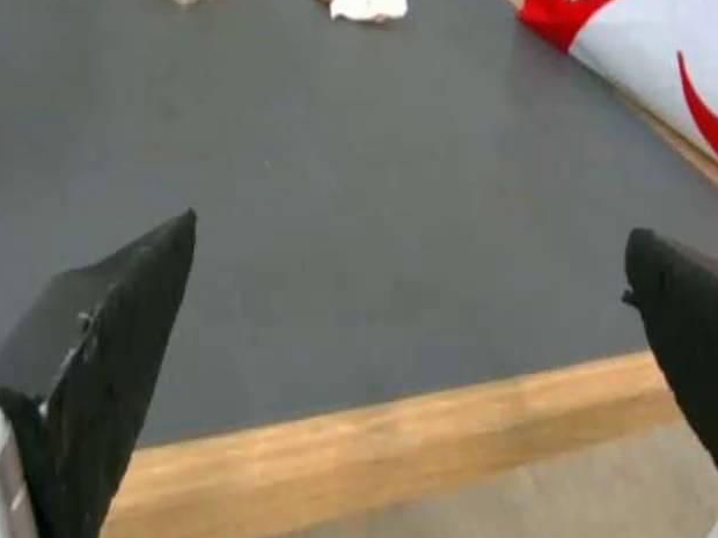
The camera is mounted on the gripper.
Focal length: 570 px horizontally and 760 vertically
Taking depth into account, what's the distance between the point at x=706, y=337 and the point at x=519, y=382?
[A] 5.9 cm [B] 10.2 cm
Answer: [B]
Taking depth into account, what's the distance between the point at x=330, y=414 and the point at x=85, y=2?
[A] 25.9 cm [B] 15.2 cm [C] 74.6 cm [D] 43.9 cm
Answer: [A]
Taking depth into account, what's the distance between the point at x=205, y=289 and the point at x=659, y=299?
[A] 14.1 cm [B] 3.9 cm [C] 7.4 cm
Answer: [A]
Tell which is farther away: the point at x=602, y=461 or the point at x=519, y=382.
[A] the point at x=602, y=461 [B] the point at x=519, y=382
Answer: [A]
